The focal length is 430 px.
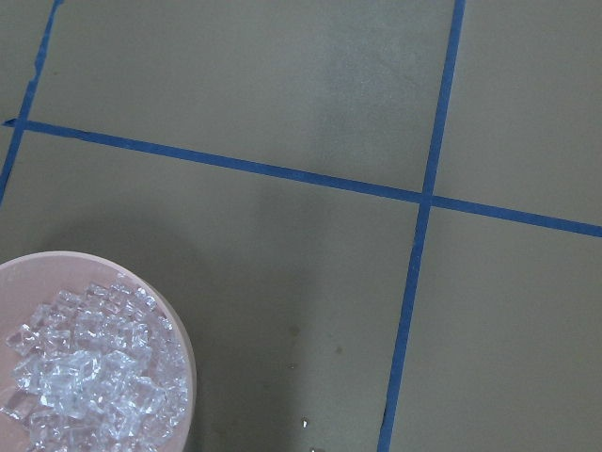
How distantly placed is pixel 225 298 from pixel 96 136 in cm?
20.4

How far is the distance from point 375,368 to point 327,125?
0.746 ft

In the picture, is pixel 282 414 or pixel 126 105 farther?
pixel 126 105

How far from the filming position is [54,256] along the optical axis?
316mm

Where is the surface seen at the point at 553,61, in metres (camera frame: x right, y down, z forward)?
(0.241, -0.156, 0.416)

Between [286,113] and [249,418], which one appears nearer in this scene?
[249,418]

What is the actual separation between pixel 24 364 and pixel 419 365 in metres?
0.33

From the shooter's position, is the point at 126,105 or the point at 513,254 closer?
the point at 513,254

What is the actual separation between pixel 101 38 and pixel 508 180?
42.3cm

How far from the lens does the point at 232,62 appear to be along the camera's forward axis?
0.43 meters

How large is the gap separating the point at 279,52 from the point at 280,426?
1.146 feet

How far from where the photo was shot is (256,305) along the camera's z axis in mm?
395

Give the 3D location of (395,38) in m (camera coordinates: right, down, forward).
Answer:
(0.092, -0.183, 0.426)

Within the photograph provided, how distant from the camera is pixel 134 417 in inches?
13.69

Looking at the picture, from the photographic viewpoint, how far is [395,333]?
1.267 ft

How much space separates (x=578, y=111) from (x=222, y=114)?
1.107ft

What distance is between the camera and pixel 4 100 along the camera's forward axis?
43.5cm

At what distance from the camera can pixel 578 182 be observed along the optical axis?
0.40 meters

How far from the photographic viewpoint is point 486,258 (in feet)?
1.29

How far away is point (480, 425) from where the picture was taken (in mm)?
373

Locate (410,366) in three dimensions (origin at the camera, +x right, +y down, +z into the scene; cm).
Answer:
(9.5, 12.5, 38.2)
